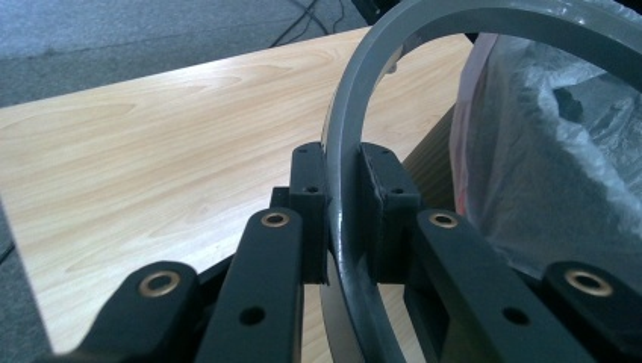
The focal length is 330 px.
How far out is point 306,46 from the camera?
54.1 cm

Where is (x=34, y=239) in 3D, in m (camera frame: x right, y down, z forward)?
(-0.276, 0.057, 0.315)

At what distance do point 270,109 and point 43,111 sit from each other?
0.864ft

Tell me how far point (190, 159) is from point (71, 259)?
0.509ft

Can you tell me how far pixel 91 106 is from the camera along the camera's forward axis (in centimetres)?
38.9

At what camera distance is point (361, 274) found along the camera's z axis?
0.295 ft

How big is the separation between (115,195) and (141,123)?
9.8 centimetres

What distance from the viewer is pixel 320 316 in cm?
36.0

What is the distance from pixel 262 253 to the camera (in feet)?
0.215

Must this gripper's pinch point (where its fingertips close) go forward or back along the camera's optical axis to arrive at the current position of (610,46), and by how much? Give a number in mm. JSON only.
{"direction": "forward", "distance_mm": 49}

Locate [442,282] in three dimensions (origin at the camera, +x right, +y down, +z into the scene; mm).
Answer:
(23, 19, 62)

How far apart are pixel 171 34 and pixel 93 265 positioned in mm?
1193

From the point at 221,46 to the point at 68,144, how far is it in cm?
107.2

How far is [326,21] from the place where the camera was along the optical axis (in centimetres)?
156.3

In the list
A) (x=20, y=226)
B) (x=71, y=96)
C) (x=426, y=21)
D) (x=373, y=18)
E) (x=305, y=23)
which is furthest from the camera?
(x=373, y=18)

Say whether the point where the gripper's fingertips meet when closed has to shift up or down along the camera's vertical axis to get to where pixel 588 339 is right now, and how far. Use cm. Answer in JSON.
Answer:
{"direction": "down", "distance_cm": 2.0}

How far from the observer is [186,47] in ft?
4.097

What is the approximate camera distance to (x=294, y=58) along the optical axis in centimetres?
52.1

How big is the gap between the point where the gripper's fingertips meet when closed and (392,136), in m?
0.415

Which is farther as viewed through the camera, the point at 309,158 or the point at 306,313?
the point at 306,313

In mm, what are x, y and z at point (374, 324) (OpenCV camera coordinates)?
(14, 37, 84)

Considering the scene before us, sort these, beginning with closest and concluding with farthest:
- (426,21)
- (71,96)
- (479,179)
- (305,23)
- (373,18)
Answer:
(426,21), (479,179), (71,96), (305,23), (373,18)

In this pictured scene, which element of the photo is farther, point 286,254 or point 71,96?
point 71,96

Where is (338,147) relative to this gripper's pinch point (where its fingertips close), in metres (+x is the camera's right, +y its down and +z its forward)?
(-0.005, -0.017, -0.009)

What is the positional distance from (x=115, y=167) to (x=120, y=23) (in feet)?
3.742

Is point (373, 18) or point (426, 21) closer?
point (426, 21)

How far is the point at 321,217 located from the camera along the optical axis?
8.4cm
